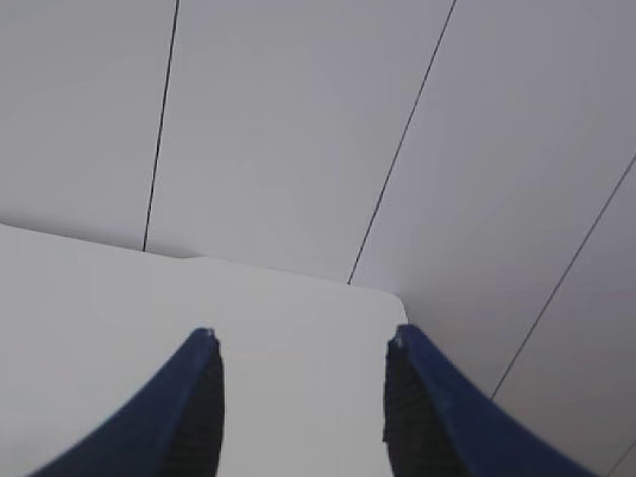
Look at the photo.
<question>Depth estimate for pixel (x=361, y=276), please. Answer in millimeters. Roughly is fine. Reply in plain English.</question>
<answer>Pixel (x=361, y=276) sits about 1117mm away.</answer>
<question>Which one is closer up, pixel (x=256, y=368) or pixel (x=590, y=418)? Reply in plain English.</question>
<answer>Closer: pixel (x=256, y=368)</answer>
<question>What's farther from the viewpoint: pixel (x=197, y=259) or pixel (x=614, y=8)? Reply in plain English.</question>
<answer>It would be pixel (x=197, y=259).</answer>
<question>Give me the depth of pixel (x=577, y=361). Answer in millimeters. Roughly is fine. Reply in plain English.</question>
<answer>1236mm or so.</answer>
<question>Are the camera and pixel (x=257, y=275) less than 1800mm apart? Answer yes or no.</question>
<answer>yes</answer>
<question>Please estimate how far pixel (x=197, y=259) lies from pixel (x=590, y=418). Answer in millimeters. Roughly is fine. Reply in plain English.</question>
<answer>Around 937mm.</answer>
